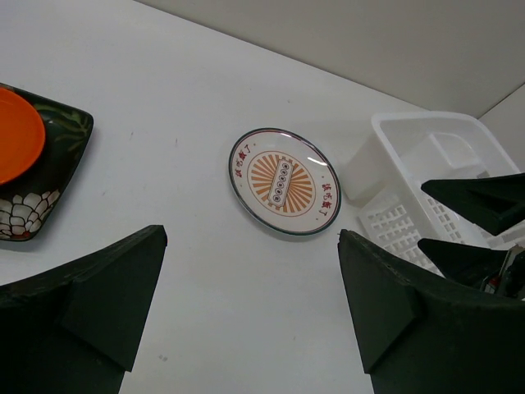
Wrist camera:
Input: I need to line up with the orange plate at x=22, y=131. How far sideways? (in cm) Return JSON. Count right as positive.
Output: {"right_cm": -28.3}
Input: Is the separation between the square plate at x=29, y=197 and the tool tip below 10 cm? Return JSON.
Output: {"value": false}
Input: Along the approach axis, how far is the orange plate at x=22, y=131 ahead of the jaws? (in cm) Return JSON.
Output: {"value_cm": 22.0}
